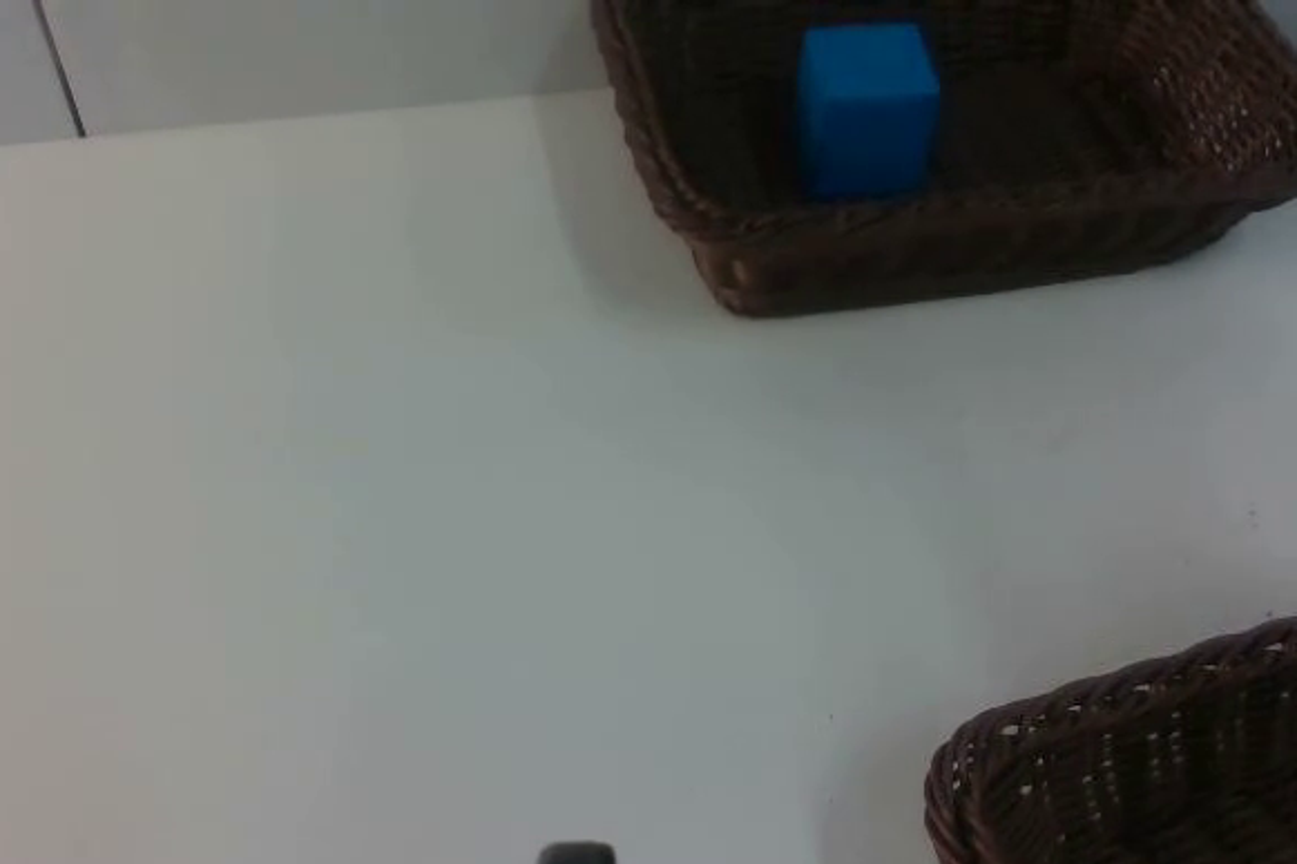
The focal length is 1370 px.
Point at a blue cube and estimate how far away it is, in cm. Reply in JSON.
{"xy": [867, 88], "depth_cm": 56.8}
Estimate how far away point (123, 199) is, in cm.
62.9
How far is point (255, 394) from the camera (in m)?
0.56
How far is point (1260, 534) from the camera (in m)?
0.53
